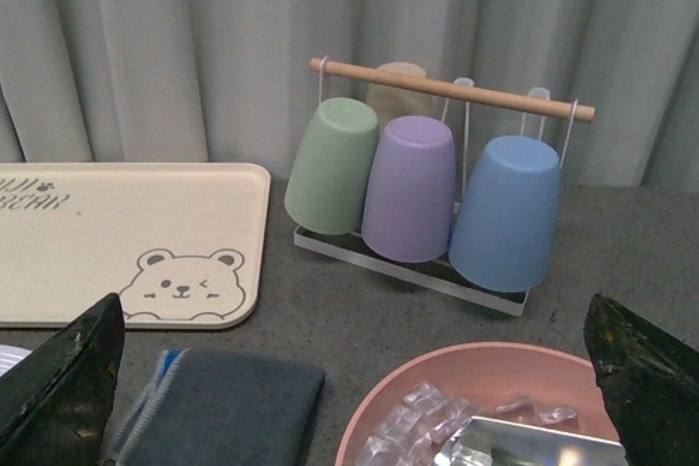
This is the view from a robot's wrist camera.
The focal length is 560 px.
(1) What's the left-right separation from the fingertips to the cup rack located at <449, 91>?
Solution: right: 0.126m
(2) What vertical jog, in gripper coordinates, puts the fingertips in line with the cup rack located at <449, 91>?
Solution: down: 0.110m
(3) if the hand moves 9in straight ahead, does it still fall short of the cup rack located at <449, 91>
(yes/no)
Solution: yes
